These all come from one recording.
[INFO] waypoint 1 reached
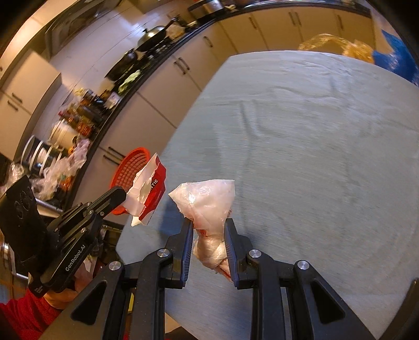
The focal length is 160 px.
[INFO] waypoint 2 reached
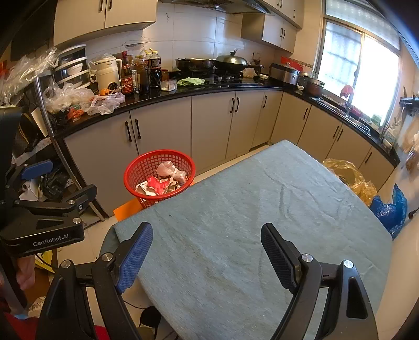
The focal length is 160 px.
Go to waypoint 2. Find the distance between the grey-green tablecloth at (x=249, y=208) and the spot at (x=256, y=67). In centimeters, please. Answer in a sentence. The direct distance between the grey-green tablecloth at (x=249, y=208) and the spot at (x=256, y=67) works out to 119.7 centimeters.
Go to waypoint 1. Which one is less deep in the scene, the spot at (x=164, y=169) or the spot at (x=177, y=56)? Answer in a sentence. Comparing the spot at (x=164, y=169) with the spot at (x=177, y=56), the nearer to the camera is the spot at (x=164, y=169).
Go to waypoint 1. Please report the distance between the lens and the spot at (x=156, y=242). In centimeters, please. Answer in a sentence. Looking through the camera, the spot at (x=156, y=242) is about 27.4 centimeters away.
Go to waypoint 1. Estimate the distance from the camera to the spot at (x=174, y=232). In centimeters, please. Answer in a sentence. From the look of it, the spot at (x=174, y=232) is 26.4 centimeters from the camera.
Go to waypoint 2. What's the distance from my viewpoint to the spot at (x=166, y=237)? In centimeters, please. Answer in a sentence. The spot at (x=166, y=237) appears at a camera distance of 30.7 centimeters.
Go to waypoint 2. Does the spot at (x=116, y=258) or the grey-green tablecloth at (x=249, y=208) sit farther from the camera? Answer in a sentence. Between the spot at (x=116, y=258) and the grey-green tablecloth at (x=249, y=208), the greater distance from the camera belongs to the grey-green tablecloth at (x=249, y=208).
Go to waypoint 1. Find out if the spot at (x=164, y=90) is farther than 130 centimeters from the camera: nope
